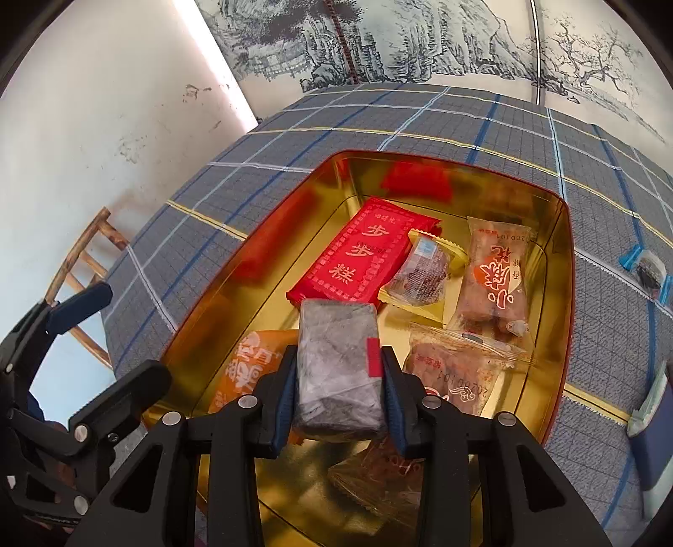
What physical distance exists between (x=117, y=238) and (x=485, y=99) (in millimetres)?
972

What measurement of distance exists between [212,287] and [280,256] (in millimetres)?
58

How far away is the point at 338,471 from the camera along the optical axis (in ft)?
0.329

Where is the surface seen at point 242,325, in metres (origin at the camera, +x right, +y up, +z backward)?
(-0.067, -0.029, -0.174)

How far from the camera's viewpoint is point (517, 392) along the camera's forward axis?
10.6 cm

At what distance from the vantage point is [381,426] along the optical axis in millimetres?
86

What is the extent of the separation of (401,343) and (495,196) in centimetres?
11.7

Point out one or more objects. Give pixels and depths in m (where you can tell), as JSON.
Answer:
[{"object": "orange pack", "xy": [244, 370], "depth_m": 0.116}, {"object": "grey wrapped snack block", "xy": [337, 370], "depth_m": 0.096}, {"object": "red pack", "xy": [362, 257], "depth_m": 0.167}, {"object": "gold tin", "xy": [564, 261]}]

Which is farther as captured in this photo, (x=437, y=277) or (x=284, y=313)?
(x=284, y=313)

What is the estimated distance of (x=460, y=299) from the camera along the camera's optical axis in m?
0.133

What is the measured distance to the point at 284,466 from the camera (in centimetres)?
11.9

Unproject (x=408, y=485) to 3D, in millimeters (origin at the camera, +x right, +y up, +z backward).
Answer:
(31, -88, -86)

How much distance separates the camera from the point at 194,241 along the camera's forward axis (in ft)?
0.870

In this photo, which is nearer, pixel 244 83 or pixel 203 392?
pixel 203 392

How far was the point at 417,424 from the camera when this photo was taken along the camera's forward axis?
0.230 ft

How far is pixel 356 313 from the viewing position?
0.115 meters

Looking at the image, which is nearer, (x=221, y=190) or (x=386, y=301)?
(x=386, y=301)

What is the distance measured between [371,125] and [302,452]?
1.246ft
